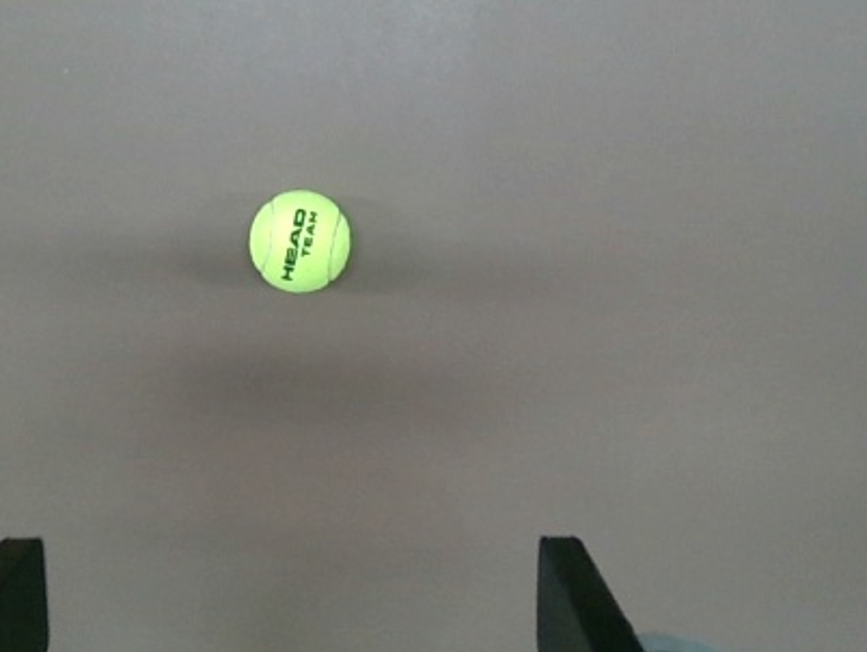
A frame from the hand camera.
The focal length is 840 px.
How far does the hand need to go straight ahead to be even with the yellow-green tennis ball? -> 362 mm
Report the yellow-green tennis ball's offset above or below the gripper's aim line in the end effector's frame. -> up 33 mm
